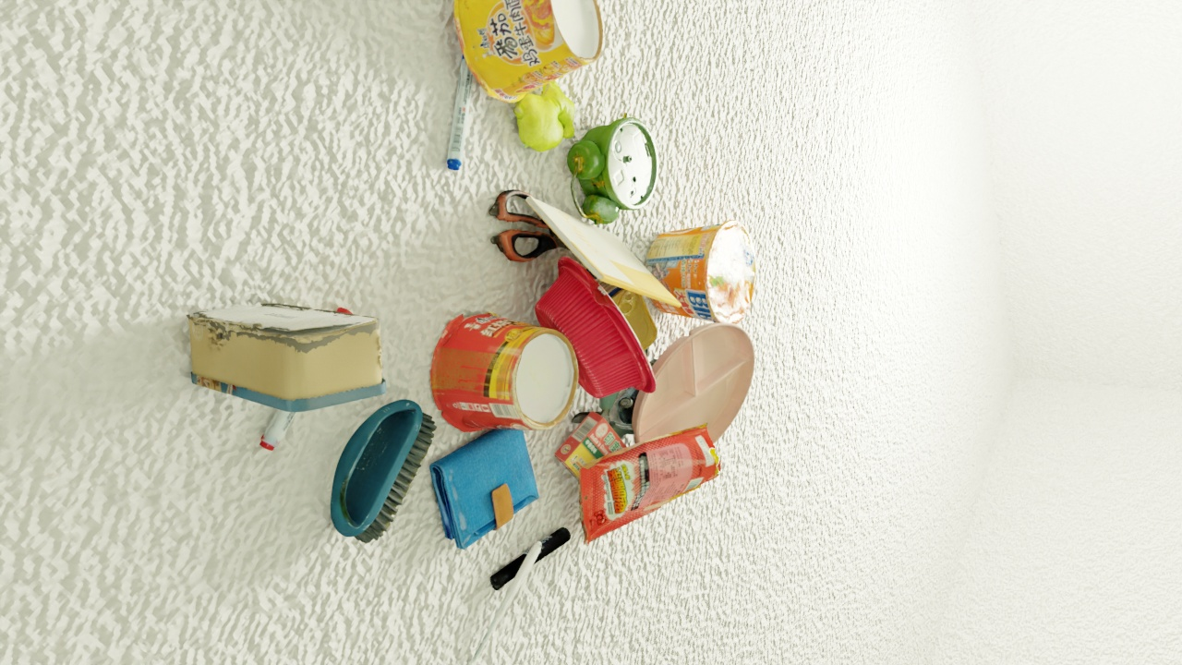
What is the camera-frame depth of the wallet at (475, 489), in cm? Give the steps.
Opposite edges: (439, 511), (530, 458)
Real span across the line of sight ~ 11.9 cm
Span in the image = sqrt((530 - 439)**2 + (511 - 458)**2) = 105 px
Focal length ~ 850 px
Depth = focal length * real span / span in the image = 850 * 11.9 / 105 = 96.3 cm
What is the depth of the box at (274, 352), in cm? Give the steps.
Opposite edges: (190, 363), (382, 353)
Real span across the line of sight ~ 15.0 cm
Span in the image = sqrt((382 - 190)**2 + (363 - 353)**2) = 192 px
Depth = focal length * real span / span in the image = 850 * 15.0 / 192 = 66.4 cm
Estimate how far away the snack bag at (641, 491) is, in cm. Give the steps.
Opposite edges: (580, 506), (713, 442)
Real span across the line of sight ~ 19.5 cm
Span in the image = sqrt((713 - 580)**2 + (506 - 442)**2) = 148 px
Depth = focal length * real span / span in the image = 850 * 19.5 / 148 = 112.0 cm
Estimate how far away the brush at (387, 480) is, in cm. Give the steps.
Opposite edges: (410, 400), (343, 535)
Real span across the line of sight ~ 14.5 cm
Span in the image = sqrt((410 - 343)**2 + (535 - 400)**2) = 151 px
Depth = focal length * real span / span in the image = 850 * 14.5 / 151 = 81.6 cm
